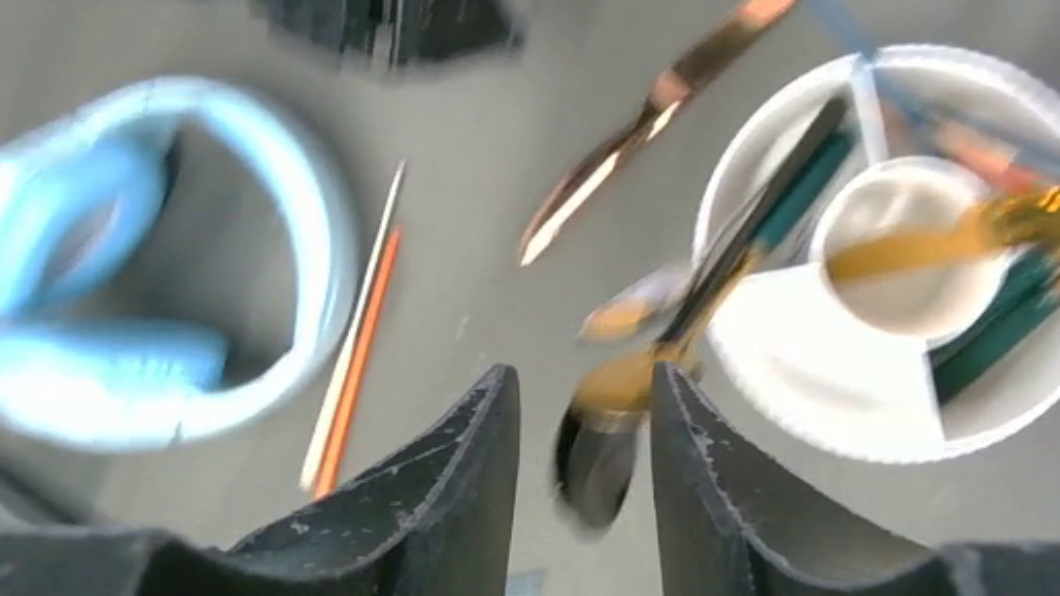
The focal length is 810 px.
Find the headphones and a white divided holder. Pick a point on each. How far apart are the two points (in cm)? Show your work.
Headphones: at (64, 201), depth ≈ 41.6 cm
White divided holder: at (840, 380), depth ≈ 30.7 cm
Difference across the image ≈ 37.9 cm
Depth difference = 41.6 - 30.7 = 10.9 cm
Distance = √(difference across the image² + depth difference²) = √(37.9² + 10.9²) = 39.4 cm
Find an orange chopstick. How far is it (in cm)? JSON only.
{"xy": [337, 446], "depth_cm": 45.7}
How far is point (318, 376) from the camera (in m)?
0.46
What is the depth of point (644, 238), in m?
0.41
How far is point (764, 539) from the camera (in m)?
0.07
